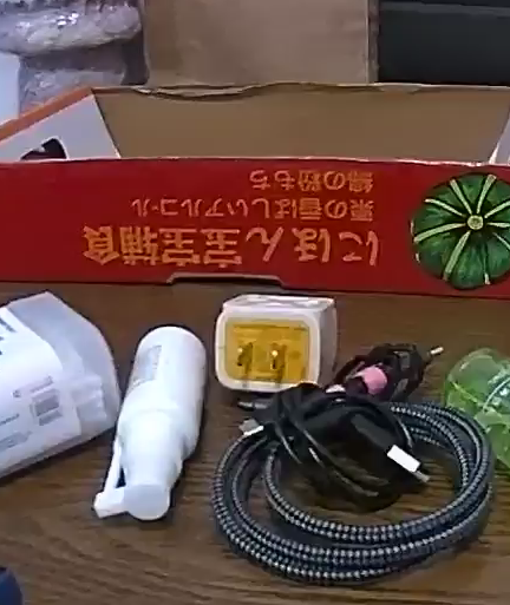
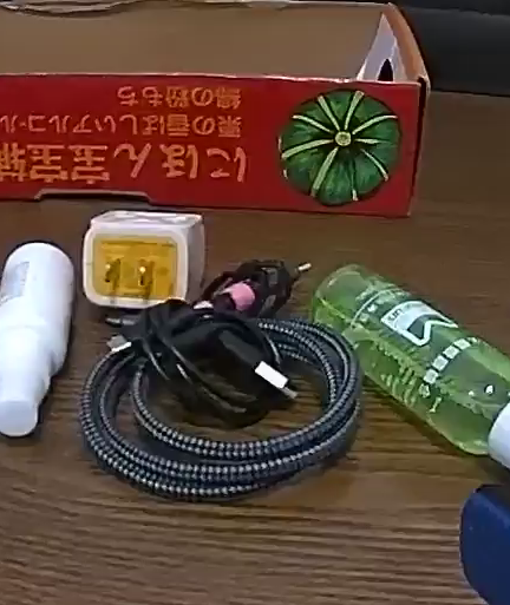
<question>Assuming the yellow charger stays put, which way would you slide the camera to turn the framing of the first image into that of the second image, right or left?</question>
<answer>right</answer>
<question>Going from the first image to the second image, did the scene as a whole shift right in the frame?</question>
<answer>no</answer>
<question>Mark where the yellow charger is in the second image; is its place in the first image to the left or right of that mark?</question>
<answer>right</answer>
